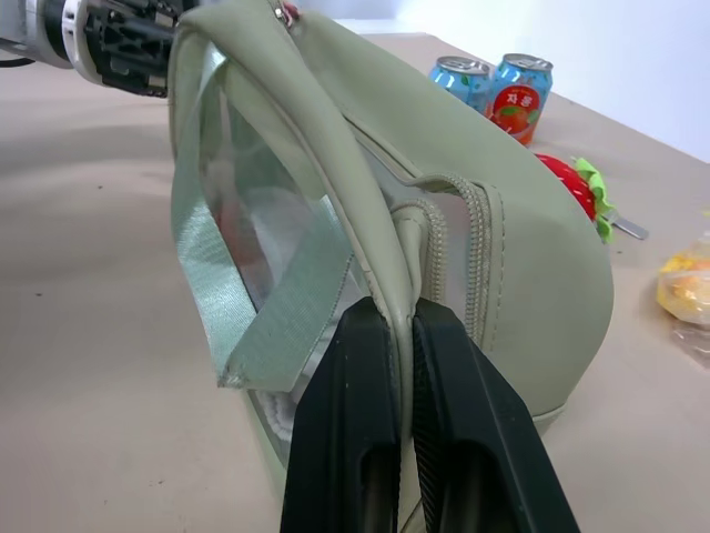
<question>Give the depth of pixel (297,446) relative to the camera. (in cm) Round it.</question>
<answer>6 cm</answer>
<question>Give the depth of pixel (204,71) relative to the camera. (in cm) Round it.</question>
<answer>18 cm</answer>
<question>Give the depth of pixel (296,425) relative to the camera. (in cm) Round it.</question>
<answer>6 cm</answer>
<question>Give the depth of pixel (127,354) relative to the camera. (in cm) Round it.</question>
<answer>24 cm</answer>
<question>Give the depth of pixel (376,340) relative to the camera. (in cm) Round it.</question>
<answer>7 cm</answer>
